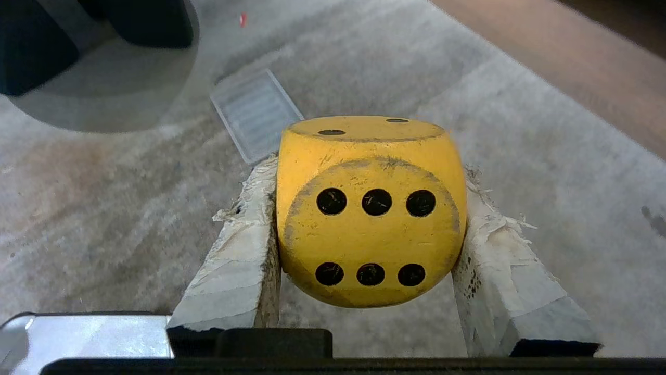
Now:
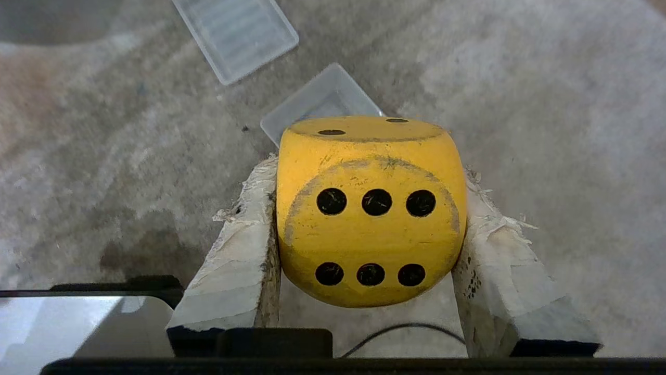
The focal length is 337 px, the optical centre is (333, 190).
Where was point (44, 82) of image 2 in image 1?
[99, 159]
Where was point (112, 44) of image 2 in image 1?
[159, 132]
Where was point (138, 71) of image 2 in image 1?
[177, 152]
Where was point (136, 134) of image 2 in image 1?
[168, 201]
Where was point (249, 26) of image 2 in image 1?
[271, 120]
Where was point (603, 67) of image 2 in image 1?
[560, 154]
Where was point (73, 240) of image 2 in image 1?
[95, 294]
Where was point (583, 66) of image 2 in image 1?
[543, 153]
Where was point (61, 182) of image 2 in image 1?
[96, 241]
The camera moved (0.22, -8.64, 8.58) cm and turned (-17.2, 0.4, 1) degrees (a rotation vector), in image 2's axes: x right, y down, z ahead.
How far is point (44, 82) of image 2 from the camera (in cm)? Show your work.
Same point in image 1: (99, 159)
Lens distortion: small
Corrected for the turn = (99, 159) rotated by (17.2, -0.4, -1) degrees = (76, 55)
Shift in x = 76 − 44 = 32 px
Pixels from centre = 76 − 333 = -257 px
Depth = (focal length × move right − pixels from centre × move ahead) ÷ shift = (337 × 0.22 − (-257) × 8.58) ÷ 32 = (74.14 − (-2205.06)) ÷ 32 = 2279.2 ÷ 32 = 71.2 cm
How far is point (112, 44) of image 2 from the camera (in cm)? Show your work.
Same point in image 1: (159, 132)
Lens distortion: small
Corrected for the turn = (159, 132) rotated by (17.2, -0.4, -1) degrees = (136, 22)
Shift in x = 136 − 112 = 24 px
Pixels from centre = 136 − 333 = -197 px
Depth = (focal length × move right − pixels from centre × move ahead) ÷ shift = (337 × 0.22 − (-197) × 8.58) ÷ 24 = (74.14 − (-1690.26)) ÷ 24 = 1764.4 ÷ 24 = 73.5 cm
